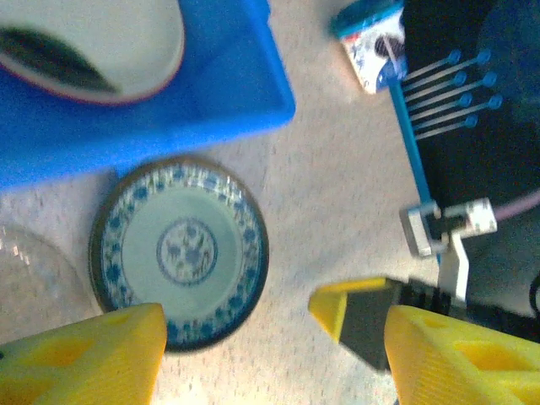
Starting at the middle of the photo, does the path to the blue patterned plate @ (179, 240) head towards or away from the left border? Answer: towards
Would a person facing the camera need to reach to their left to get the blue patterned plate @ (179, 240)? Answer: no
